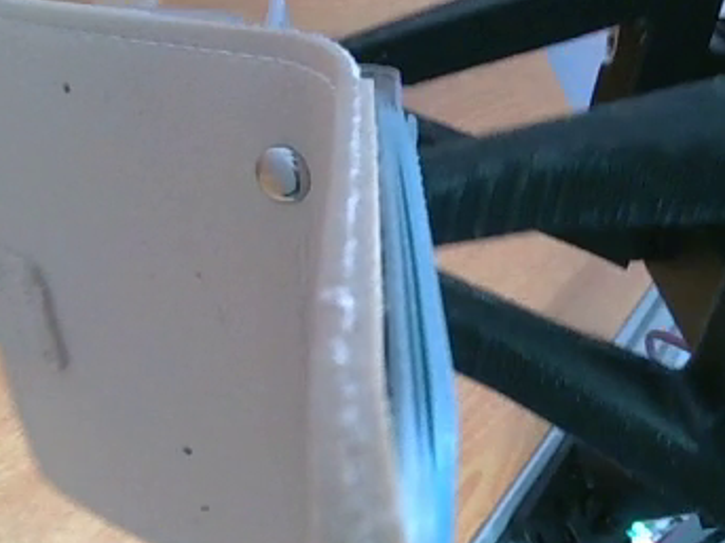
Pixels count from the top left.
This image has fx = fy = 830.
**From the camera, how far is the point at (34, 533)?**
10.6 inches

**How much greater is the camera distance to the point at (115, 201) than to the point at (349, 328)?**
1.5 inches

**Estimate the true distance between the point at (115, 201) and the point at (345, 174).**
1.7 inches

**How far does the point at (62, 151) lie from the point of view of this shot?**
4.6 inches

